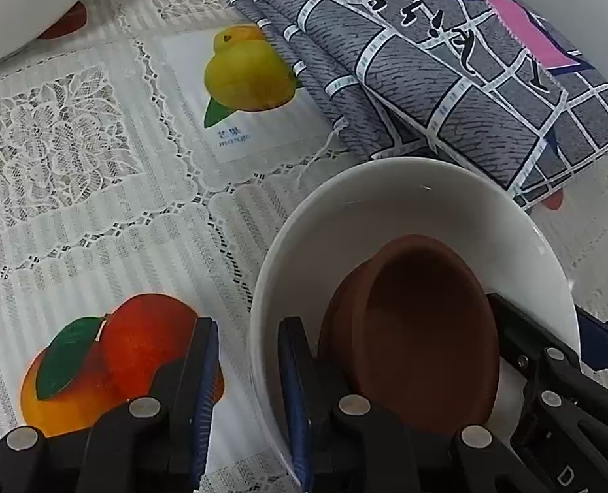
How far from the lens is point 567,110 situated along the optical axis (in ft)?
0.77

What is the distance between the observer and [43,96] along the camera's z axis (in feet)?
0.55

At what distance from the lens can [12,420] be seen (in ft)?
0.38

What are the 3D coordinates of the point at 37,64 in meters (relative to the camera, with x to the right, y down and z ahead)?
(-0.148, -0.104, 0.175)

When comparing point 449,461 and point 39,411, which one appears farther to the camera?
point 39,411

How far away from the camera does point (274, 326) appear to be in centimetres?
10.6

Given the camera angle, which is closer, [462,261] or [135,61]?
[462,261]

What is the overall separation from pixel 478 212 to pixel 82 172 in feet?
0.56

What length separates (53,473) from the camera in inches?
2.26

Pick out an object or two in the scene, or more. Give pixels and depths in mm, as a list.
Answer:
- white bowl [389,206]: 136 mm
- tilted brown clay dish [423,336]: 131 mm
- fruit-print tablecloth [44,165]: 159 mm
- folded grey checked cloth [435,62]: 157 mm

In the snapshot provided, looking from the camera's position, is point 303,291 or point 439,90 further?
point 439,90

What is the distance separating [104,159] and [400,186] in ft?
0.43

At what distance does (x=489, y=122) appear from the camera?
14.6 centimetres

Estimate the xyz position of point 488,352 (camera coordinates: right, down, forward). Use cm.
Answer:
(6.6, 3.7, 12.9)

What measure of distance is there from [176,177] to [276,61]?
9.5cm

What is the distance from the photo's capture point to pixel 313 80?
0.659 feet

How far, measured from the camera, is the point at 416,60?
0.16 m

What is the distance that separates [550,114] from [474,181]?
0.475ft
